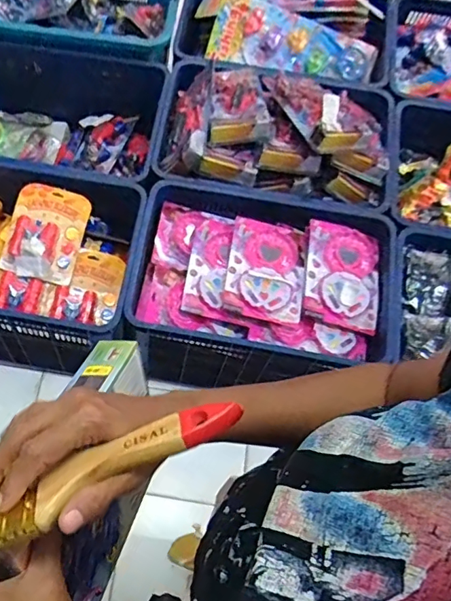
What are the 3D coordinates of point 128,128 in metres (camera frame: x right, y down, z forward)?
(-0.312, -0.509, 1.661)

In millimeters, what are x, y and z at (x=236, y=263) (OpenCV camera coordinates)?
(18, -78, 1291)

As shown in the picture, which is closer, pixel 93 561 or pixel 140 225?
pixel 93 561

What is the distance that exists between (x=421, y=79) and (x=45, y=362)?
4.362ft

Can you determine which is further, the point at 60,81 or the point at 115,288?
the point at 60,81

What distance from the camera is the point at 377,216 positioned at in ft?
4.663

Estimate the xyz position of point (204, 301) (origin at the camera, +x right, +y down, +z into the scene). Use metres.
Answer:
(-0.057, 0.012, 1.237)

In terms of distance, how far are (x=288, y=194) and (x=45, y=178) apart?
0.625 m

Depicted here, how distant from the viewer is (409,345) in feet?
4.228

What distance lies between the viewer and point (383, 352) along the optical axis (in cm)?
127.9

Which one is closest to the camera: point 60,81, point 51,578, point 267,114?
point 51,578

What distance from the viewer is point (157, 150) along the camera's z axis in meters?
1.455

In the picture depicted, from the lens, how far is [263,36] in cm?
169.5

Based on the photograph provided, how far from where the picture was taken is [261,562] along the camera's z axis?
28.5cm

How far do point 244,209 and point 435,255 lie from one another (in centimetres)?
48.4

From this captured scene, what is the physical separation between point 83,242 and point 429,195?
3.142 ft

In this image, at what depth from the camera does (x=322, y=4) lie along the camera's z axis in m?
1.742

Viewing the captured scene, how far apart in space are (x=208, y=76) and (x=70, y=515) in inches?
56.96

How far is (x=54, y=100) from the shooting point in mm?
1656

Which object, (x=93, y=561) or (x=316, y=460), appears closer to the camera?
(x=316, y=460)

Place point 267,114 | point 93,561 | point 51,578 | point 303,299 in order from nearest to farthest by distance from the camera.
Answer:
point 51,578 → point 93,561 → point 303,299 → point 267,114

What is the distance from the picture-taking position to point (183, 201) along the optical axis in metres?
1.402
